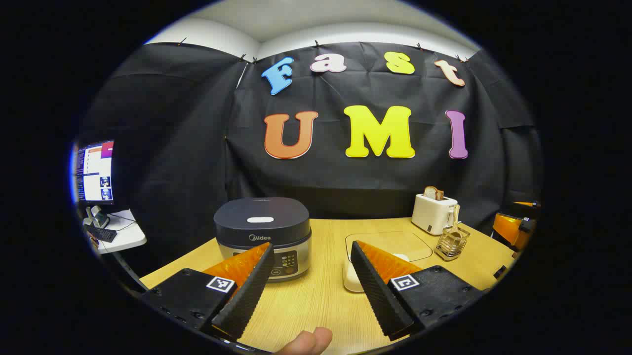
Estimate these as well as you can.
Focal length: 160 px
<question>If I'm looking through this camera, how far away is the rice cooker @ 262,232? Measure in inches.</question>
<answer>8.7 in.</answer>
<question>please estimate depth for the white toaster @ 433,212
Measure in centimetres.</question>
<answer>44.3 cm.</answer>
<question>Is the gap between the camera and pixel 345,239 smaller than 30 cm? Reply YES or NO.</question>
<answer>NO.</answer>
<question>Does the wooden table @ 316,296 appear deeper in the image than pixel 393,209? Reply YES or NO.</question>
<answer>NO.</answer>
